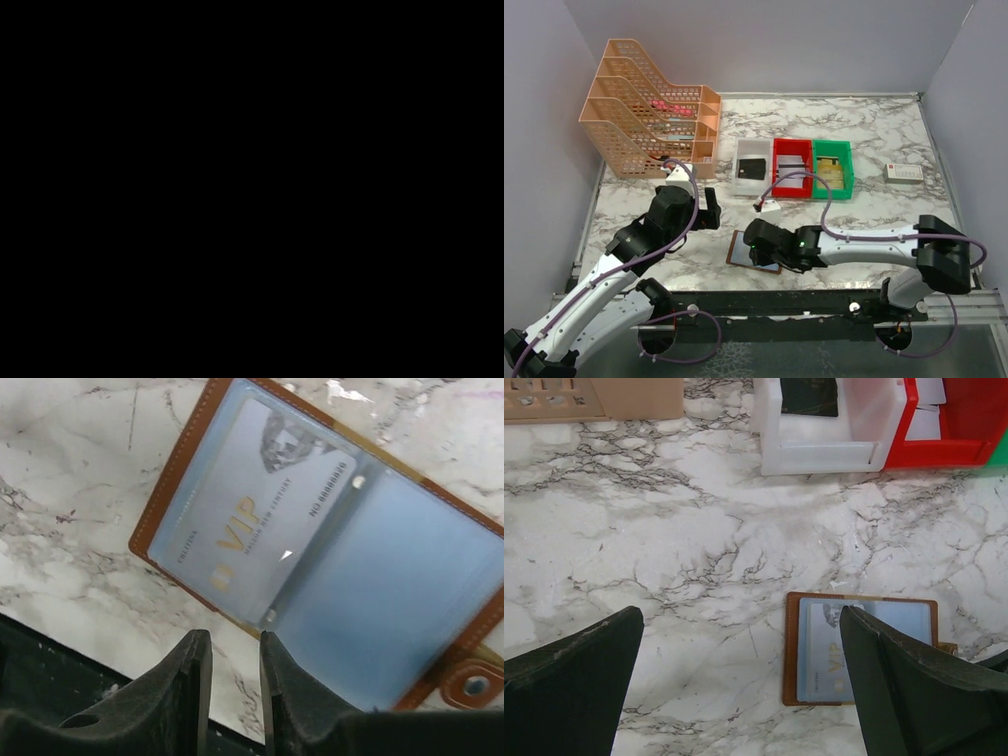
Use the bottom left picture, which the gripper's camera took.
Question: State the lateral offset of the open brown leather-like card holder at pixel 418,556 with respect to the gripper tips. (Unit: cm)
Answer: Right 7.3 cm

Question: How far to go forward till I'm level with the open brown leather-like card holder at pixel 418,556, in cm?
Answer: 3.7 cm

